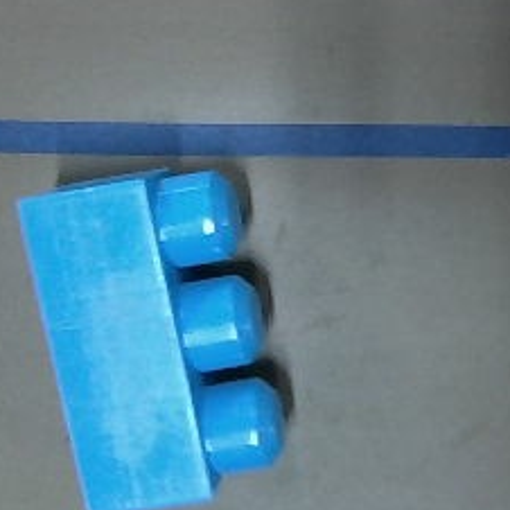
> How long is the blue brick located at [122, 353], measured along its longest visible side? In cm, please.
9.5 cm
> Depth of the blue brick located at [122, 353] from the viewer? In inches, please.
11.6 in
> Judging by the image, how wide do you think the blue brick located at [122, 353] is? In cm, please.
6.1 cm
